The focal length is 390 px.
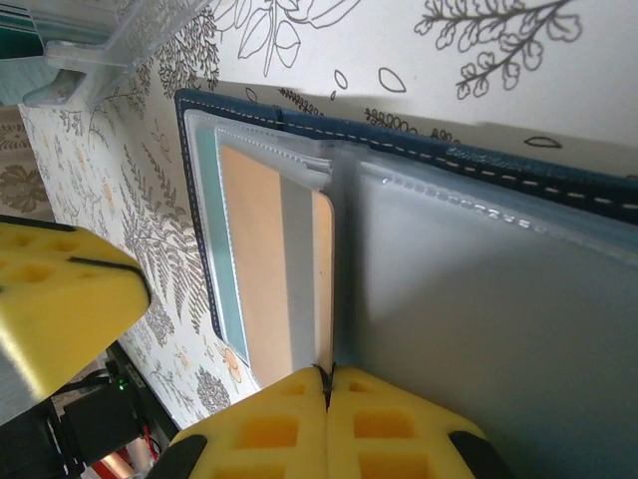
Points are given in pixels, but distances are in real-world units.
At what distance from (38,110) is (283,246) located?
38.9 centimetres

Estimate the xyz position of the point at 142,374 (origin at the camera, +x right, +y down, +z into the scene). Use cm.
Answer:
(-17.6, 13.3, 37.9)

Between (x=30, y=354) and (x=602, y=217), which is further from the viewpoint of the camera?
(x=30, y=354)

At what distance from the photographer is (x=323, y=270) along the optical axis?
8.4 centimetres

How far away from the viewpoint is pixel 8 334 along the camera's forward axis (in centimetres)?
10.1

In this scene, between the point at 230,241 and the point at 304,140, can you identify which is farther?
the point at 230,241

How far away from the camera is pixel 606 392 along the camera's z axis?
54 mm

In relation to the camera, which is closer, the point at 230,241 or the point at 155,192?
the point at 230,241

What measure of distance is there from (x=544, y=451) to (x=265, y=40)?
0.339 ft

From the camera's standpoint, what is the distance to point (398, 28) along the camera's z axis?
68 mm

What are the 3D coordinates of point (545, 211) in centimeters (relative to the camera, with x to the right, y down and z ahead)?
(3.2, -0.4, 5.5)

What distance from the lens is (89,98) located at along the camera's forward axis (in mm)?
215

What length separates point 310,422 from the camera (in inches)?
2.60

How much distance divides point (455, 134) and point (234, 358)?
0.478 ft

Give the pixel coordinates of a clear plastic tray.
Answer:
(110, 40)

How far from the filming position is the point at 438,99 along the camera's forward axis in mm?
67

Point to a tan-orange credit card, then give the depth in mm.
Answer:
(261, 260), 111 mm

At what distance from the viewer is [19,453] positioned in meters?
0.314

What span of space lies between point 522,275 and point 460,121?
27mm
